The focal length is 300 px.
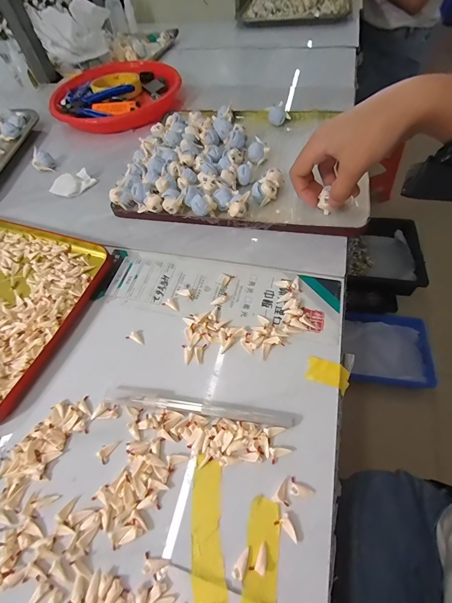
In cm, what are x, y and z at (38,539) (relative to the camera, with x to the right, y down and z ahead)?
(-12.5, 15.8, 20.0)

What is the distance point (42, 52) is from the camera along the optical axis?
23.45 inches

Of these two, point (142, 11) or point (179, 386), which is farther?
point (142, 11)

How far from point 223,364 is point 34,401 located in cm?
16.2

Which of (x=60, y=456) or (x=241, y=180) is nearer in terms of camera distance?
(x=60, y=456)

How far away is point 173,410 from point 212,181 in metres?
0.251

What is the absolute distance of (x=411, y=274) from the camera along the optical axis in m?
1.037

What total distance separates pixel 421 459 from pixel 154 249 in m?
0.973

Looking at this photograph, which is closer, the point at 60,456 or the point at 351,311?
the point at 60,456

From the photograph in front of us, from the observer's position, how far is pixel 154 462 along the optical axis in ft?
0.717

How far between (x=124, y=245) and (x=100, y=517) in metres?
0.256

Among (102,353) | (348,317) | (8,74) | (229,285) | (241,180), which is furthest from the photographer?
(348,317)

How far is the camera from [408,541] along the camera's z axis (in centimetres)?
31.5

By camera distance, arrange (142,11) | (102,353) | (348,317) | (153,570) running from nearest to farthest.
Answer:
(153,570), (102,353), (142,11), (348,317)

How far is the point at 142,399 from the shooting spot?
0.784 ft

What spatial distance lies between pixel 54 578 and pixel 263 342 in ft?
0.688

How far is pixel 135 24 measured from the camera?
74.5cm

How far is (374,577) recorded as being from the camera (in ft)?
0.981

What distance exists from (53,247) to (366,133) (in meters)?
0.340

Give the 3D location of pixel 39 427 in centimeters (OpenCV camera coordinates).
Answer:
(-14.7, 9.9, 23.7)

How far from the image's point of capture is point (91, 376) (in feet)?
0.862

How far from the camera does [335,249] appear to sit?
31.8 centimetres

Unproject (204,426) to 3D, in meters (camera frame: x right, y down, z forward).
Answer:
(-0.016, 0.095, 0.228)
